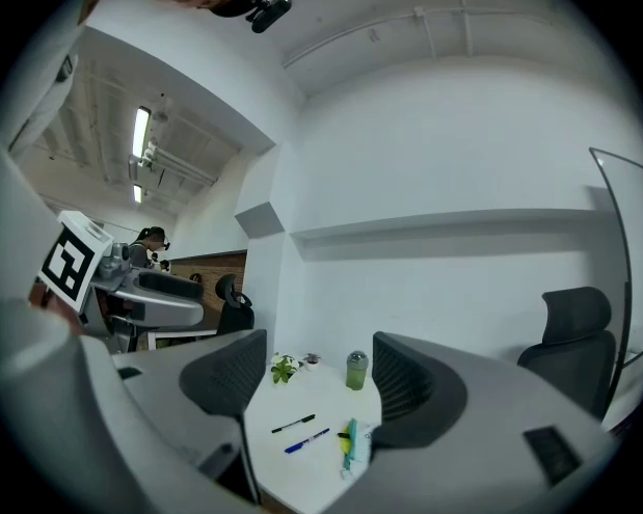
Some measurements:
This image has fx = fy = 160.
Question: What distance separates the point at (x=270, y=249) from the camera (centimetres)?
Answer: approximately 95.8 cm

Question: How far would I have to move to get from the point at (x=291, y=343) to the point at (x=195, y=158) in a straight line (centimetres)?
Answer: approximately 319.0 cm

Question: Where along the depth axis is the point at (x=291, y=343), counting from the camera (centimetres)?
Answer: approximately 89.0 cm

Question: please estimate depth for the point at (x=244, y=240)
[centimetres]
Answer: approximately 126.8 cm

Question: For the point at (x=195, y=158) and the point at (x=270, y=395), which is farther from the camera?
Answer: the point at (x=195, y=158)

Question: What distance is the point at (x=259, y=184) from the camera at (centimetres)?
Answer: approximately 92.5 cm

Question: How far back from the lens is the point at (x=278, y=172) (centimetres)?
Answer: approximately 87.8 cm

